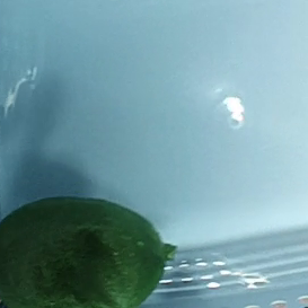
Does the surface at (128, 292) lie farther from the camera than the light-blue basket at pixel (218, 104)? no
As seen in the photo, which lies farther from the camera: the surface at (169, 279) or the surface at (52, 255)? the surface at (169, 279)
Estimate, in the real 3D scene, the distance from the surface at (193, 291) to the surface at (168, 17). 15.1 cm
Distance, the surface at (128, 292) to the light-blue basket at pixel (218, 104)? 10.8 cm
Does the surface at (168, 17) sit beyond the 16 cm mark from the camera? yes
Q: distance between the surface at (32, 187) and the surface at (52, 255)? 6.4 cm
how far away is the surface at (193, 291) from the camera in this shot 19.8 cm
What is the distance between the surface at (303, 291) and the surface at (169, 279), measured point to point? 7.3 cm
